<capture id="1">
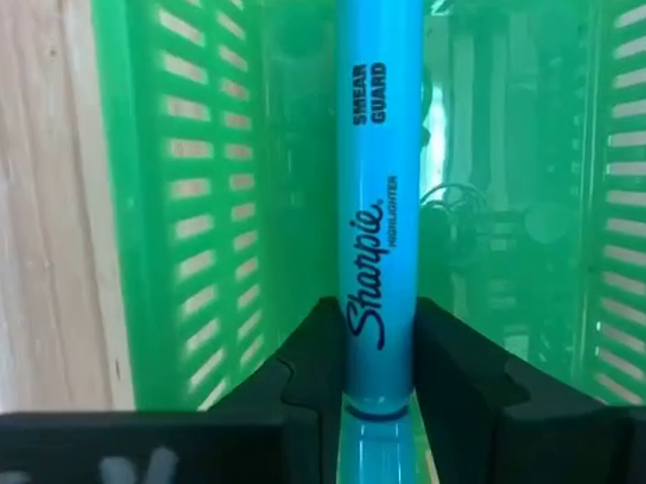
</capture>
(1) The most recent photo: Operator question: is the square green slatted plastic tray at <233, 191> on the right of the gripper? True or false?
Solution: False
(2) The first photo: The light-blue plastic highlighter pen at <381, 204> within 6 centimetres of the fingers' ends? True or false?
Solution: True
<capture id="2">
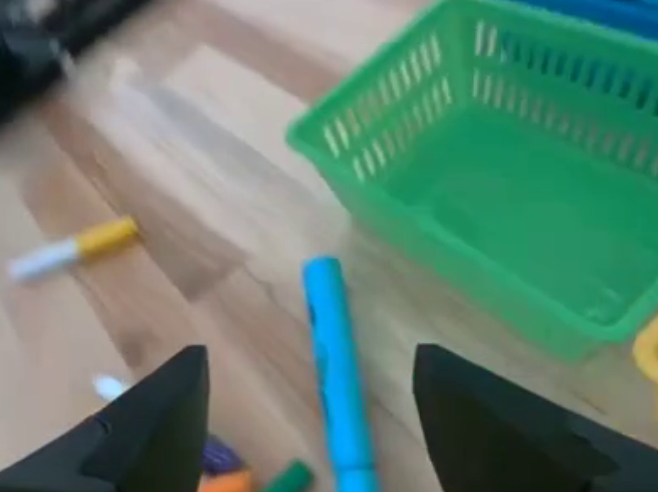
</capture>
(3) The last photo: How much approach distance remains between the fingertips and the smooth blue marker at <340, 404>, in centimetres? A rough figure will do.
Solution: About 8 centimetres
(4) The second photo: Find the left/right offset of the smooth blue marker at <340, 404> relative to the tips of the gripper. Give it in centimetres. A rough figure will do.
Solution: Right: 2 centimetres
